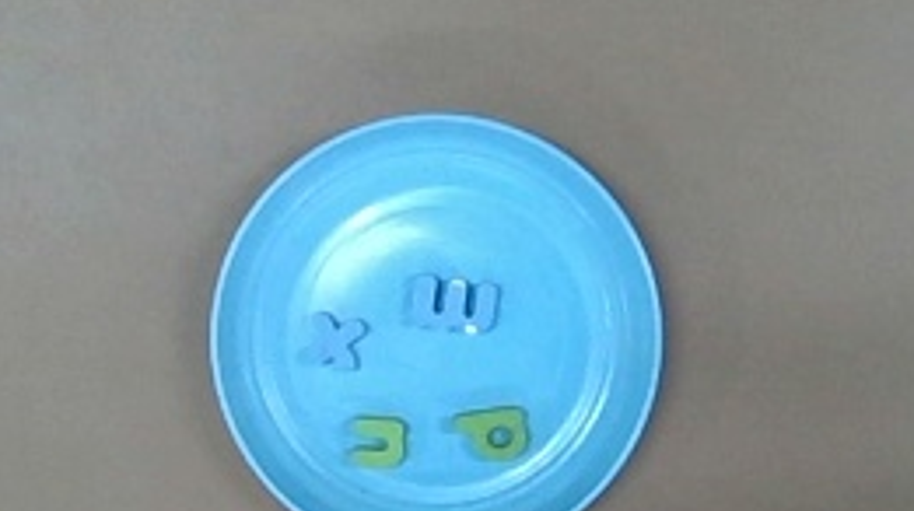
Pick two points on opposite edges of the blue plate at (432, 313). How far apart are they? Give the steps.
True size ≈ 19.9 cm
Edges: (211, 339), (660, 339)
Apparent size = 660 - 211 = 449 px
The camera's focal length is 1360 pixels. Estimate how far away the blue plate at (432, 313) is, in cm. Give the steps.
Distance from the camera = focal length × true size / apparent size = 1360 × 19.9 / 449 = 60.3 cm
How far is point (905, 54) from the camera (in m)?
0.610
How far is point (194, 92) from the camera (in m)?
0.610
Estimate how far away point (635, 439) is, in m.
0.606
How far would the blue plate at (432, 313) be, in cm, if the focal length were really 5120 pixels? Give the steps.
Distance from the camera = focal length × true size / apparent size = 5120 × 19.9 / 449 = 226.9 cm
